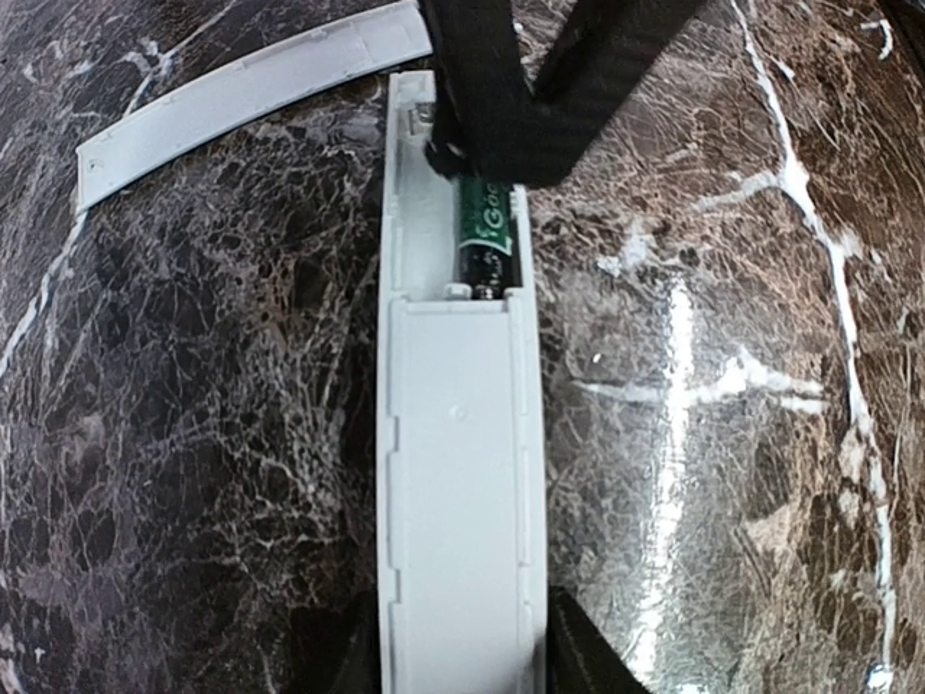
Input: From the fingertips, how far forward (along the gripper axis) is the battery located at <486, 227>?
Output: ~33 mm
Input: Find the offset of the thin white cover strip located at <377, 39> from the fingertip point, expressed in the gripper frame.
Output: 25 mm left / 121 mm up / 97 mm forward
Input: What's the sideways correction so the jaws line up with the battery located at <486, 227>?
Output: 4 mm right
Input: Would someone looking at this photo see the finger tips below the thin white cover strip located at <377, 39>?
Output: yes
